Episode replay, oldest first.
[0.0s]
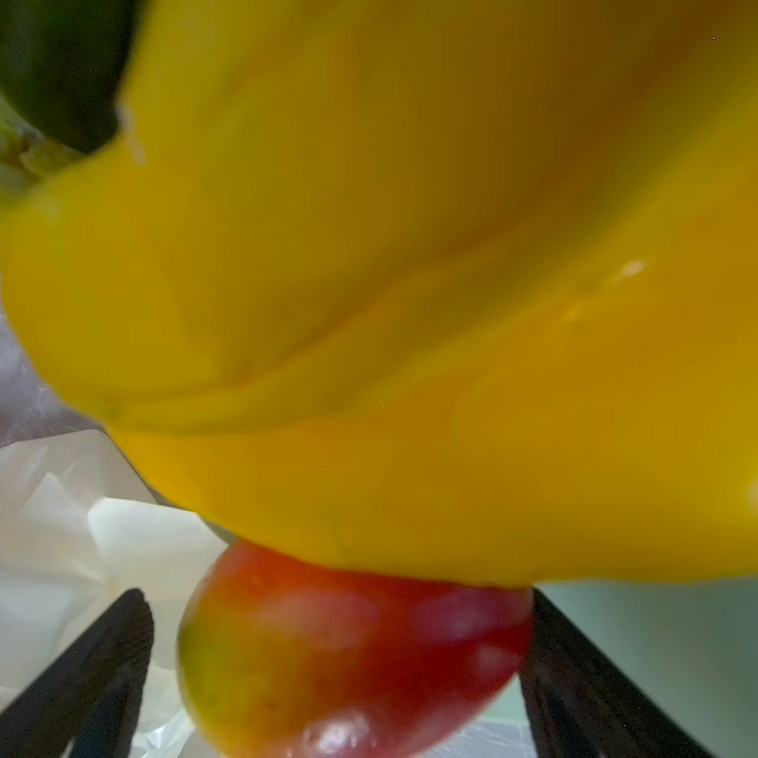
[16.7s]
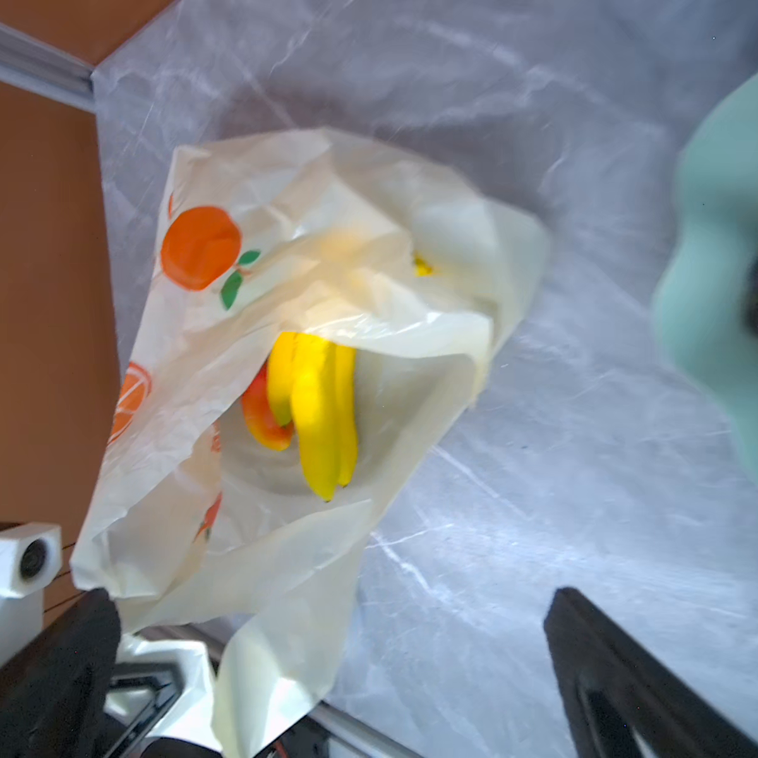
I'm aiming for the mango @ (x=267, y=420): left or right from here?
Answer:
left
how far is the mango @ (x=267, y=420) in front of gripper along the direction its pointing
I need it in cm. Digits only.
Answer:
26.5
